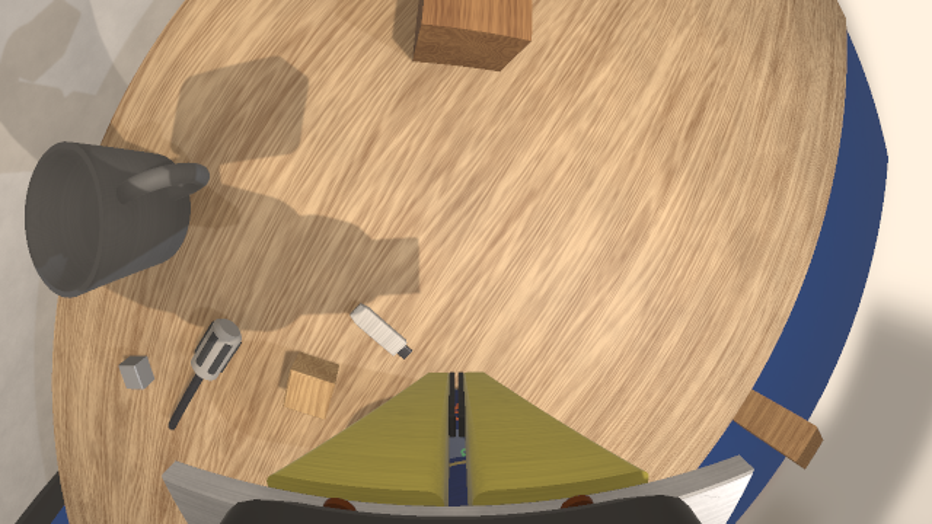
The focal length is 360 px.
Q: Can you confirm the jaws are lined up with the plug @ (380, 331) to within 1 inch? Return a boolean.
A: false
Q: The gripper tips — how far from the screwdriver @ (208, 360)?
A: Roughly 16.6 centimetres.
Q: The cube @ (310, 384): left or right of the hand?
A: Left.
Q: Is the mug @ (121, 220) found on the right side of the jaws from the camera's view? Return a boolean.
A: false
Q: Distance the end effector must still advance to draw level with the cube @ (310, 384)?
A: Estimated 6.9 centimetres.
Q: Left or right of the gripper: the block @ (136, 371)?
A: Left, judging by the image.
